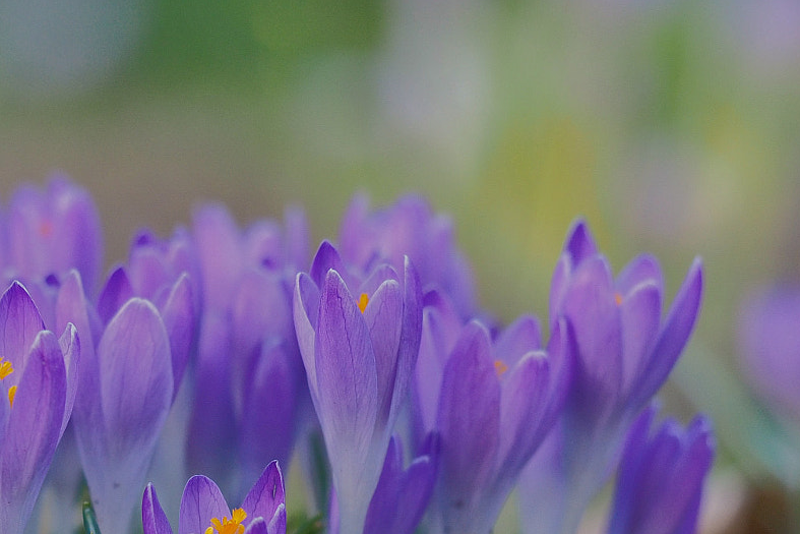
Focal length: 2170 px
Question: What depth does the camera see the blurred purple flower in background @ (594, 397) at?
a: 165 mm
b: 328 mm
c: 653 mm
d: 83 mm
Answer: b

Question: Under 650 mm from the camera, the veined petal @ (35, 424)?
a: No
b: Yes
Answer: b

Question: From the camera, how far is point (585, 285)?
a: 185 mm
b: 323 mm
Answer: b

